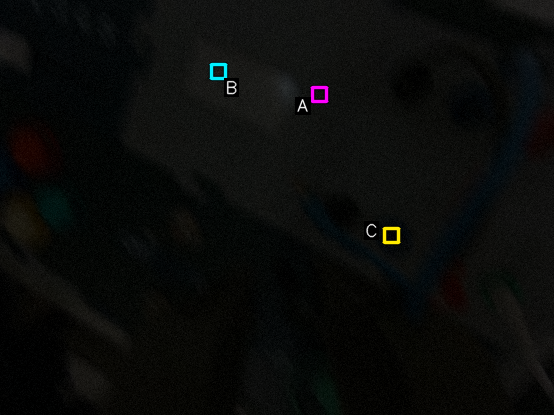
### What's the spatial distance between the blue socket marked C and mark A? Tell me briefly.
It comes to 2.6 inches.

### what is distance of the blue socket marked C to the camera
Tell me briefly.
I'd estimate 6.2 inches.

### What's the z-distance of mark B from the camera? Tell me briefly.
Approximately 6.3 inches.

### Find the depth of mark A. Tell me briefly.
The camera is 6.0 inches from mark A.

